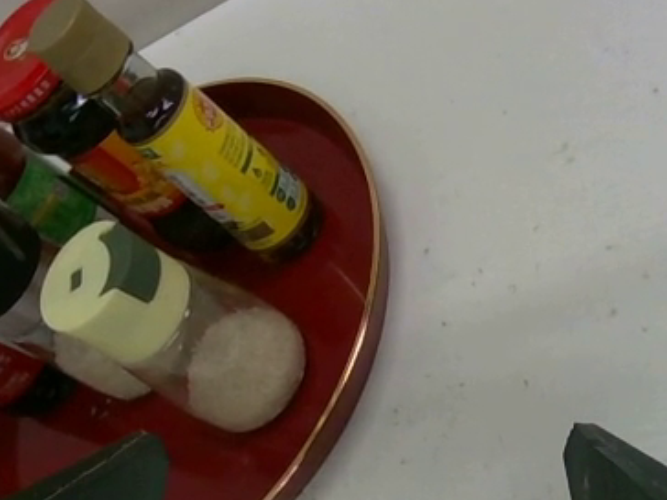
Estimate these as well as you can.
> the yellow brown-capped bottle at x=174, y=125, width
Use mm. Number only.
34
> Longest visible extent of the yellow brown-capped bottle at x=174, y=125 in mm? Number only.
151
> Next, the distance between the round red tray at x=231, y=482 and the red-lidded jar at x=61, y=123. Use mm. Number only.
176
